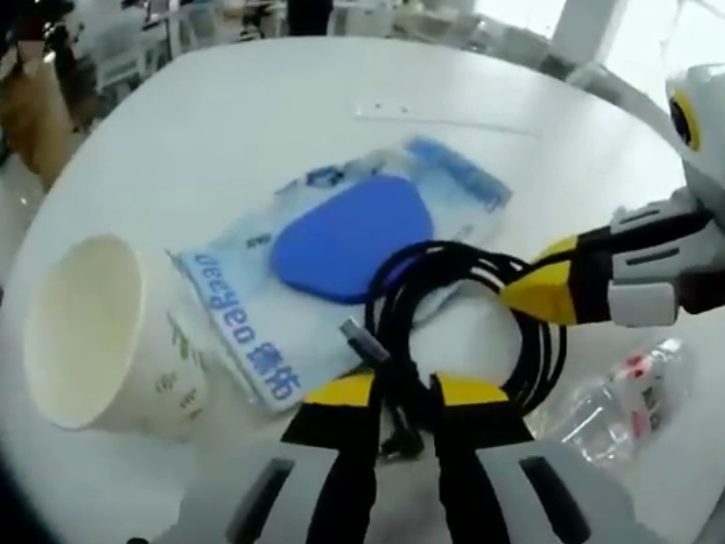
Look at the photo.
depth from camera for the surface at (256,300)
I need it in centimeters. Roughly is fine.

From the viewpoint of this photo, the surface at (256,300) is 14 cm away.

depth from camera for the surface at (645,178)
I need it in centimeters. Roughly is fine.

Measured from the camera, the surface at (645,178) is 34 cm away.

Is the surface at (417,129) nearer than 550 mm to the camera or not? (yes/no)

Yes

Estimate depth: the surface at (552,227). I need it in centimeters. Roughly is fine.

From the viewpoint of this photo, the surface at (552,227) is 21 cm away.

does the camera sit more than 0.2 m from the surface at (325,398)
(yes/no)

No

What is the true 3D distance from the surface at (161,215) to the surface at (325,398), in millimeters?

As the crow flies, the surface at (161,215) to the surface at (325,398) is 198 mm.

